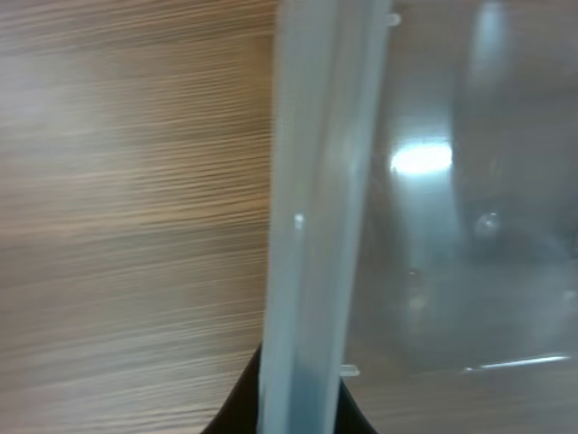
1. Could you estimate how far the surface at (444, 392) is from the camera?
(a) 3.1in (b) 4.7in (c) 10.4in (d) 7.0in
c
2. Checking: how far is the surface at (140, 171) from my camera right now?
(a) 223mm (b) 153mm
a
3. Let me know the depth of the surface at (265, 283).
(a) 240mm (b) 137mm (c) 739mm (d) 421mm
a
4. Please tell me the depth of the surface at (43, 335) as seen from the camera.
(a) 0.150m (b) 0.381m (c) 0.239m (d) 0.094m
c
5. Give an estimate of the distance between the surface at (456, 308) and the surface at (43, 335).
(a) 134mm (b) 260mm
b
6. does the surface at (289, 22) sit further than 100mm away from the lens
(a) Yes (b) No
a
